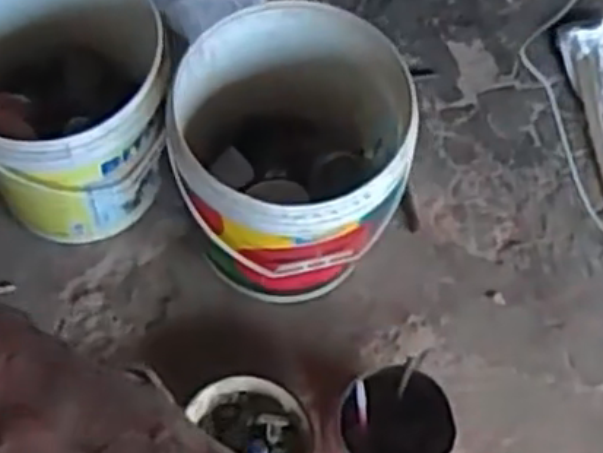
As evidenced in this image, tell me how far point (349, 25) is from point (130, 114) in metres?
0.317

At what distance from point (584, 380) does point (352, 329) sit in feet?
1.110

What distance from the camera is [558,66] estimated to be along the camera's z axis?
5.306 ft

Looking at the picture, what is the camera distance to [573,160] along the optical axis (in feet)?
5.111

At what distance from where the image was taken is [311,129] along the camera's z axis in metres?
1.370

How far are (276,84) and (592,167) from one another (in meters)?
0.562

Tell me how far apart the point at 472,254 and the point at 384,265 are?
136mm

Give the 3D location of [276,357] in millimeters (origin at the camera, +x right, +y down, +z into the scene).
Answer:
(-38, 193, 1407)

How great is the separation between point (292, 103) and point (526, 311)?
470 mm

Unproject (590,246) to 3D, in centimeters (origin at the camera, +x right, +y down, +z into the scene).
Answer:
(44.2, 2.9, 149.6)

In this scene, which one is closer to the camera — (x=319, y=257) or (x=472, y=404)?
(x=319, y=257)

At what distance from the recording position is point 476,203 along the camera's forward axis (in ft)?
4.976

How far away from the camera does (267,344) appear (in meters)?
1.409

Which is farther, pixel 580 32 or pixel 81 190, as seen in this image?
pixel 580 32

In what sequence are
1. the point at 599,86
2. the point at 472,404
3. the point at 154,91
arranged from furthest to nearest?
the point at 599,86
the point at 472,404
the point at 154,91

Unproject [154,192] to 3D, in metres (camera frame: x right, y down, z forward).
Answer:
(-0.226, -0.053, 1.433)

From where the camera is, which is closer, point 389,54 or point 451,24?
point 389,54

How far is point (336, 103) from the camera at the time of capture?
1.337 metres

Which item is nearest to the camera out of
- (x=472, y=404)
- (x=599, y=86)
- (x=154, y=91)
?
(x=154, y=91)

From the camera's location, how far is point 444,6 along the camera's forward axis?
166.4cm

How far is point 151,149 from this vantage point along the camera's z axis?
1.304 m

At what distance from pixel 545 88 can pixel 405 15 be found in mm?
271

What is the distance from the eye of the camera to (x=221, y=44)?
4.152 ft
